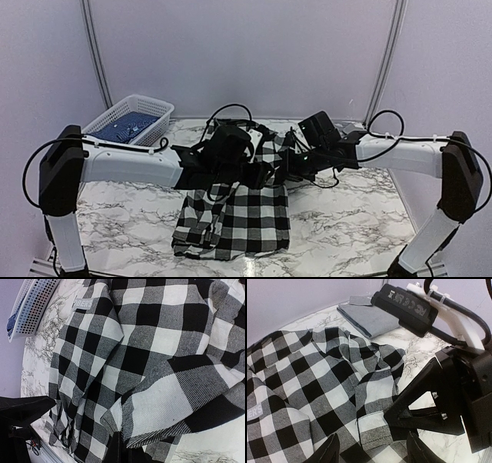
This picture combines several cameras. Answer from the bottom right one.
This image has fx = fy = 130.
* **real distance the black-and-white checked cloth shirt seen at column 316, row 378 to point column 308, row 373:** 2.6 cm
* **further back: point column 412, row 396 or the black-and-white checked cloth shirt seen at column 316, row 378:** The black-and-white checked cloth shirt seen at column 316, row 378
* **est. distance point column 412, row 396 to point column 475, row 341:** 6.5 cm
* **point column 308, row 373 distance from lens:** 27.0 cm
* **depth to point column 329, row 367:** 27.7 cm
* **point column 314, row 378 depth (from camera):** 26.3 cm
